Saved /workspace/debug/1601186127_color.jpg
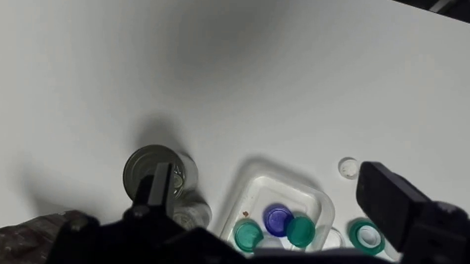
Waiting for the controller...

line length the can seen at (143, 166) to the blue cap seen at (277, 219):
19.9 centimetres
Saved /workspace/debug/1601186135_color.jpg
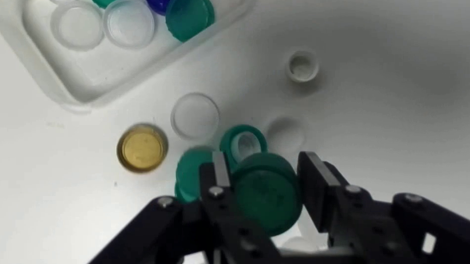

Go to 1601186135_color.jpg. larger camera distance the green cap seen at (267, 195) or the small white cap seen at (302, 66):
The small white cap
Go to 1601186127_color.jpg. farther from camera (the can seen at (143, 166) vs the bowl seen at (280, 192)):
The bowl
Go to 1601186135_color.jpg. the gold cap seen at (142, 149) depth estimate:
27.7 centimetres
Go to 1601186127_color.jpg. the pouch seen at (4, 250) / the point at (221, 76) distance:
35.5 centimetres
